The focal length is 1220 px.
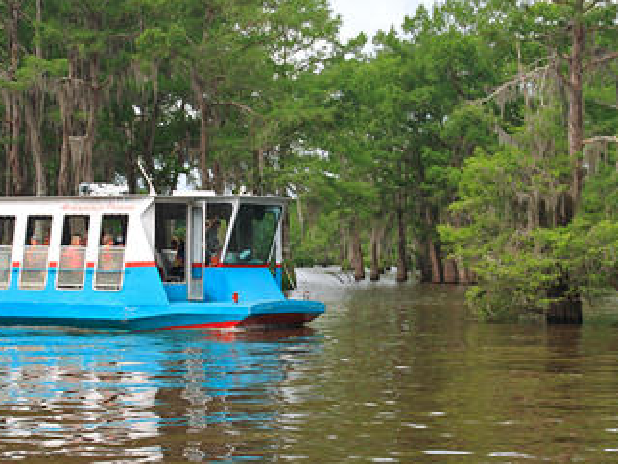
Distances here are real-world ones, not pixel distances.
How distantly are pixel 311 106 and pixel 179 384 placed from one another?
1648 inches

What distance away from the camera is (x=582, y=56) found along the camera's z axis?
32543 millimetres

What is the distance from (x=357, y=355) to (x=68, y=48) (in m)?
29.5

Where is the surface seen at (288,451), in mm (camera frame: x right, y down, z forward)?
(-170, 1858, 10204)

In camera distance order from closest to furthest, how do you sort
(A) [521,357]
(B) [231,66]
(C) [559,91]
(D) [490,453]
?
(D) [490,453], (A) [521,357], (C) [559,91], (B) [231,66]

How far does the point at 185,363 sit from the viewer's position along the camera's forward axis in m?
18.8

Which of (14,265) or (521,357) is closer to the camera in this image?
(521,357)

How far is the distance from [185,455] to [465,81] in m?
63.2

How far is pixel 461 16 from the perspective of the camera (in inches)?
2852

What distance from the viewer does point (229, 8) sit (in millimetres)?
50457

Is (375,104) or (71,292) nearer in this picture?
(71,292)

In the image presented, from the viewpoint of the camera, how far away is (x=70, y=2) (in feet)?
157

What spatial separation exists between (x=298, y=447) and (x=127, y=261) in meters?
16.9

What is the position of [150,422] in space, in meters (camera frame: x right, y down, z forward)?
(-1.56, 1.88, 11.88)

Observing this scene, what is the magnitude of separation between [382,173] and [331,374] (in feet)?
195

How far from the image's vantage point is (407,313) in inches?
1461

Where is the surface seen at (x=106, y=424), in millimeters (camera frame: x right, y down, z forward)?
(-1969, 1874, 11699)

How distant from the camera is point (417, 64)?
71223 millimetres

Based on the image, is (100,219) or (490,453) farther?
(100,219)

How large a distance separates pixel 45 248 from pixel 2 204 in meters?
1.56

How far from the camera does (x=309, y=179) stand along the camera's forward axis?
56.1 meters

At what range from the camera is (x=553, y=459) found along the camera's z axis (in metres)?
9.84

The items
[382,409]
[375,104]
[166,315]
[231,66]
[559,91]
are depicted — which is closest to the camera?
[382,409]
